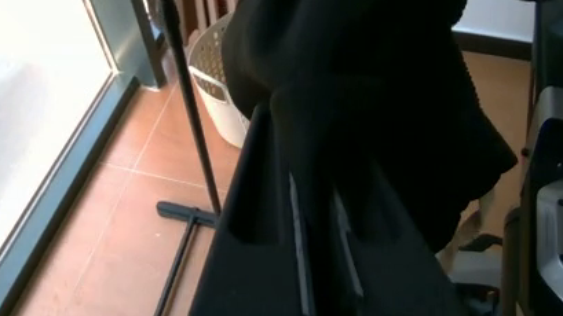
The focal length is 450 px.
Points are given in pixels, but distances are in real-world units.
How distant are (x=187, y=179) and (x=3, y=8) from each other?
697 mm

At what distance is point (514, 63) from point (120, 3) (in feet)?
4.768

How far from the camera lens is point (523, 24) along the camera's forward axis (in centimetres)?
161.9

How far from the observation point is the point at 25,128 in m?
1.261

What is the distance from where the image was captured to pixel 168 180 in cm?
142.9

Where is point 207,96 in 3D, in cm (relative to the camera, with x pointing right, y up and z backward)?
(-22.3, 18.4, -131.6)

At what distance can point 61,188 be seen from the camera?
1.359 m

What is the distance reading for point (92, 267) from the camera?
4.194ft

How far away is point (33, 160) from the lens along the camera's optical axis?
4.337 ft

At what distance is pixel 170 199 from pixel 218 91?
0.388 m

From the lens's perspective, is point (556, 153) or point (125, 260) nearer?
point (556, 153)

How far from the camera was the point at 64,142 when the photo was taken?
143.0cm

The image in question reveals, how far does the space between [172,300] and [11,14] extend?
2.857 feet

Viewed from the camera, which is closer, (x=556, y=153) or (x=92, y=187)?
(x=556, y=153)

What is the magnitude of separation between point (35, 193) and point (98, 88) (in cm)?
42.7

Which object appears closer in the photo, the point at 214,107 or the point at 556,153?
the point at 556,153

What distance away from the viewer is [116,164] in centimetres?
146.5

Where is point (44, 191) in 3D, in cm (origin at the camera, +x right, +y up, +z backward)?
(-72.7, -10.2, -135.2)

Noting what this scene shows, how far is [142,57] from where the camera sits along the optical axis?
152.8 centimetres

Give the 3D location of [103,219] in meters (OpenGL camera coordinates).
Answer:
(-0.543, -0.185, -1.359)

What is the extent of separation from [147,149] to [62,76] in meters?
0.354
